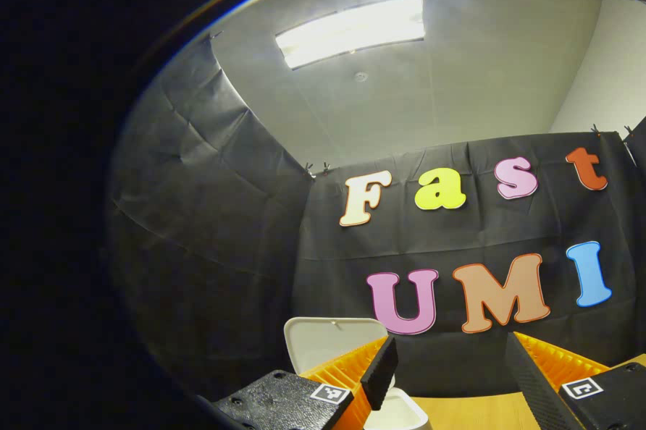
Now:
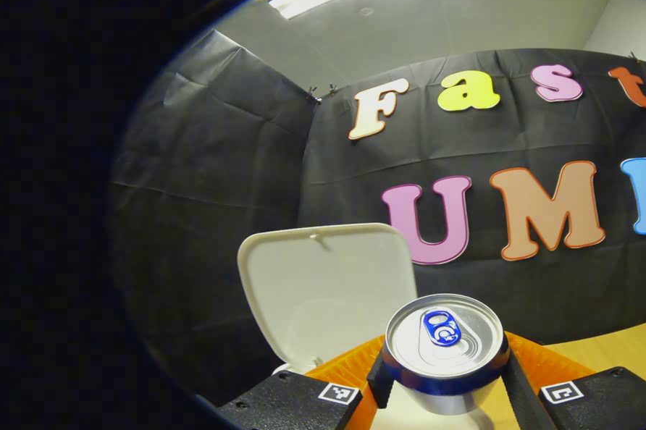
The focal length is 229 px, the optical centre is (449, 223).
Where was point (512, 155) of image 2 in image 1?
[472, 251]
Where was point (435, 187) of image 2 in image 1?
[410, 276]
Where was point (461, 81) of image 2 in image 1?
[435, 179]
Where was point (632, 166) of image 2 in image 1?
[577, 251]
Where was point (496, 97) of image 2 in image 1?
[463, 197]
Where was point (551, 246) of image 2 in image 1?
[503, 322]
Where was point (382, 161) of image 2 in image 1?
[367, 250]
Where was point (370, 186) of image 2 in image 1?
[356, 269]
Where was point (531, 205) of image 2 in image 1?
[485, 293]
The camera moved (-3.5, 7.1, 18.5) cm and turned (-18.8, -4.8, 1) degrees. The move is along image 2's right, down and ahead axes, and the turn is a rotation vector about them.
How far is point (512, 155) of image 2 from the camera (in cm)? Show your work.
In image 1: (472, 251)
Lens distortion: too large to triangulate
Depth ≈ 66.6 cm
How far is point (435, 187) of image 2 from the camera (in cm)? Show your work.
In image 1: (410, 276)
Lens distortion: too large to triangulate
Depth ≈ 72.6 cm
